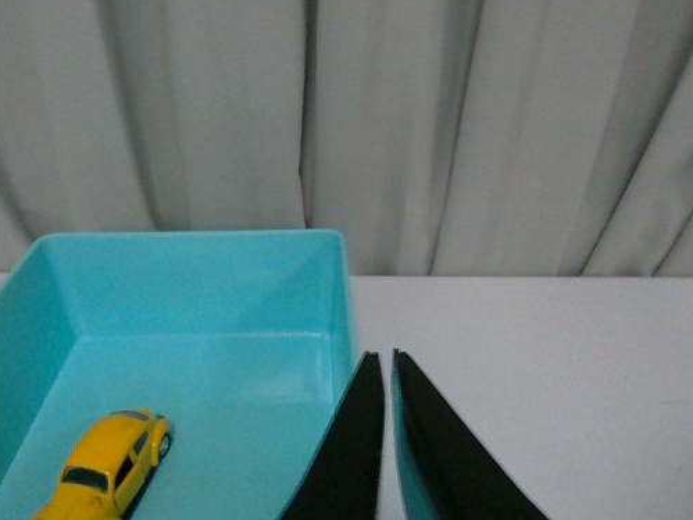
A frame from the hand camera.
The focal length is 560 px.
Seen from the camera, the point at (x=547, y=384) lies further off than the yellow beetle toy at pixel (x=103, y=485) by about 14.6 centimeters.
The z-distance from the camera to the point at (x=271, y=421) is 40.9 centimeters.
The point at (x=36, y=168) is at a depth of 49.3 centimeters.
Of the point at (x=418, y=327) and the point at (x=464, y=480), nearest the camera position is the point at (x=464, y=480).
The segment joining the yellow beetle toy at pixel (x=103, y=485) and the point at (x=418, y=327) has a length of 28.8 centimeters.
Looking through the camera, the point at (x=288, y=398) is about 42.8 centimeters away.
